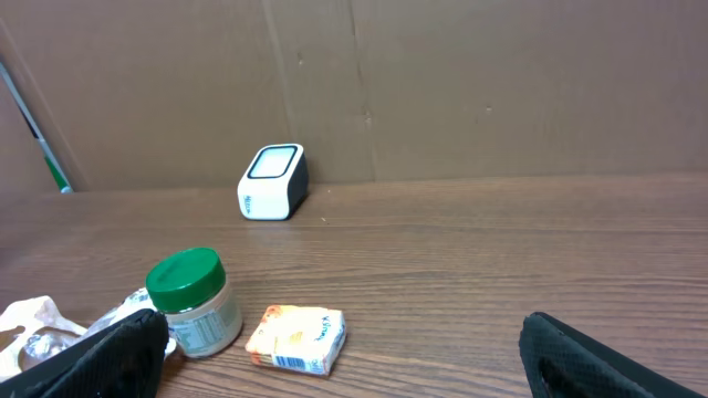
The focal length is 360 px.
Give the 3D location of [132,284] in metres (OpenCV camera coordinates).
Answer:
(-0.289, 0.115, 0.471)

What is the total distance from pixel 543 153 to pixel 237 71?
0.539 metres

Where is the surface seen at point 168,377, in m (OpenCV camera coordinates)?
(-0.166, 0.164, 0.324)

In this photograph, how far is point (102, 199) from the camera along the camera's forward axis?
0.808 meters

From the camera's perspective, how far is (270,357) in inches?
11.94

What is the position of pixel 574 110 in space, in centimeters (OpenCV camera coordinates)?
(32.8, -12.8, 52.1)

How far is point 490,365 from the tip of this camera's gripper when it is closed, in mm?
243

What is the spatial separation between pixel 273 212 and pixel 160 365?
484 millimetres

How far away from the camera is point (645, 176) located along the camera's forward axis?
0.521 meters

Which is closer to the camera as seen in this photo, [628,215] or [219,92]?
[628,215]

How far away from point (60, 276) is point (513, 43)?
2.414 feet

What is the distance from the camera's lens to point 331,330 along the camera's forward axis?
1.022ft

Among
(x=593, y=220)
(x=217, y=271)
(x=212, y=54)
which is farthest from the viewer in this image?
(x=212, y=54)

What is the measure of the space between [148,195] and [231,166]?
0.206m

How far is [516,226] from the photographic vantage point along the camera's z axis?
457mm

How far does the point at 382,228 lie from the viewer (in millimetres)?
506

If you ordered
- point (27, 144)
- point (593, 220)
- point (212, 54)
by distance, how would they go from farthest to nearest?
1. point (27, 144)
2. point (212, 54)
3. point (593, 220)

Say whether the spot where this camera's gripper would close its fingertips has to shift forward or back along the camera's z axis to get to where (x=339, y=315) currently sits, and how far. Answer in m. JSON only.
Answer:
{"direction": "forward", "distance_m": 0.228}

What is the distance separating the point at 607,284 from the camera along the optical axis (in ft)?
1.127

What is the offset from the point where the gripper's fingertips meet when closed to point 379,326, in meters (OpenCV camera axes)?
(0.028, 0.088, 0.247)

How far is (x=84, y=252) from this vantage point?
1.895 ft

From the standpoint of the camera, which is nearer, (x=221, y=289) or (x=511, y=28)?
(x=221, y=289)

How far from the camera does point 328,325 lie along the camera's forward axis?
31.6cm

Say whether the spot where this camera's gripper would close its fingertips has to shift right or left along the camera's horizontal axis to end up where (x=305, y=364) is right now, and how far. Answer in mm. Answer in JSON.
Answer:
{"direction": "left", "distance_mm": 37}

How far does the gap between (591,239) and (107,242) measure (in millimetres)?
712

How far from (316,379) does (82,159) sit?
0.918m

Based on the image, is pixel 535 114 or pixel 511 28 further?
pixel 535 114
